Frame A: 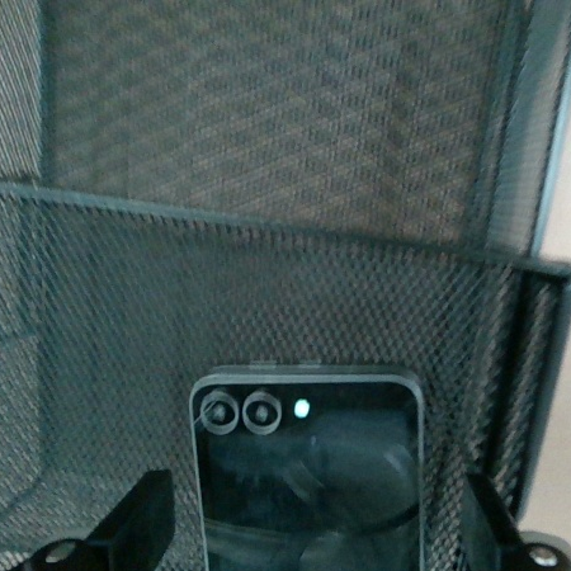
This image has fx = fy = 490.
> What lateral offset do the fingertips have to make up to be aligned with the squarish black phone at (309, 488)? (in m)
Close to 0.004 m to the left.
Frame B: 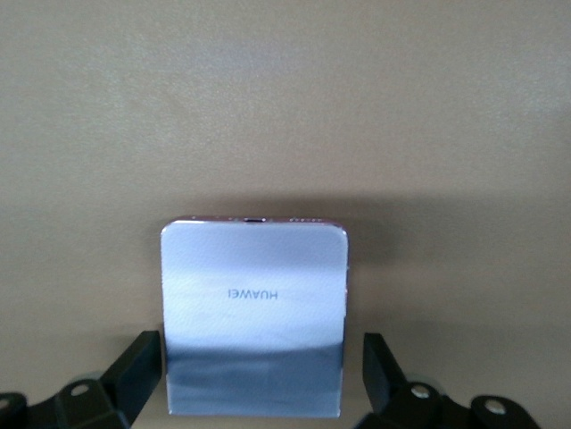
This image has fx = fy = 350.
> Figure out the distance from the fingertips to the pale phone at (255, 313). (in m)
Estimated at 0.042 m.
